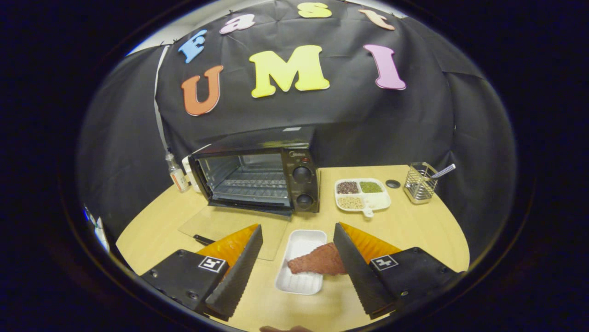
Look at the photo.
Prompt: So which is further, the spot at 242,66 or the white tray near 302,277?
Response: The spot at 242,66.

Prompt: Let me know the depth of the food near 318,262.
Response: Approximately 7.6 in.

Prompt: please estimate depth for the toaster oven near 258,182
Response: Approximately 17.1 in.

